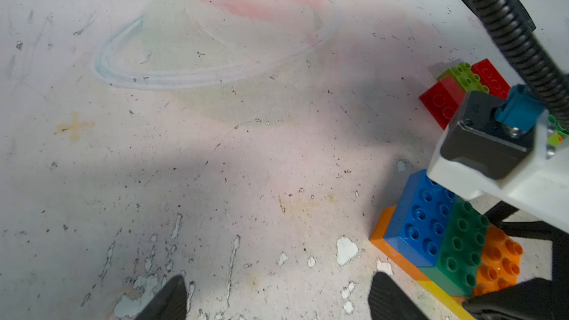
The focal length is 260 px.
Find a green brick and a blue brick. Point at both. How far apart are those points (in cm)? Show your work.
Green brick: at (451, 273), depth ≈ 18.8 cm
Blue brick: at (417, 227), depth ≈ 19.7 cm
Difference across the image ≈ 3.4 cm
Depth difference = 19.7 - 18.8 = 0.9 cm
Straight-line distance = sqrt(difference across the image^2 + depth difference^2) = sqrt(3.4^2 + 0.9^2) = 3.5 cm
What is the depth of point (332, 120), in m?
0.265
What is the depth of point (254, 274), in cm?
19.5
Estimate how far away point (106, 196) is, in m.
0.192
